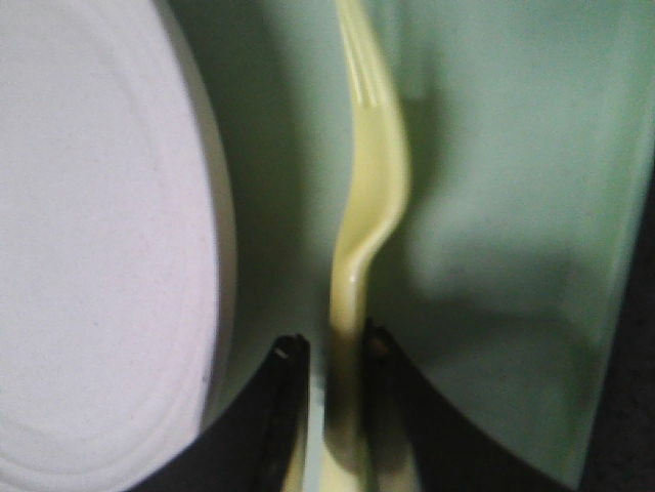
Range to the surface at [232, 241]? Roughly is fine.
Around 0.11 meters.
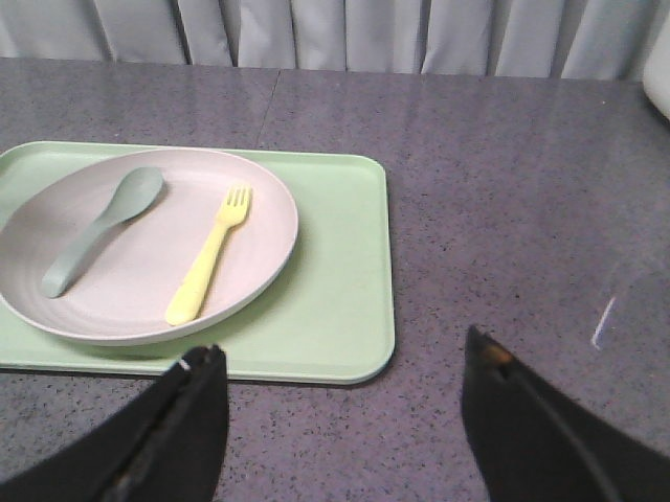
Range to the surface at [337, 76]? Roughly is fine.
Around 0.69 meters.
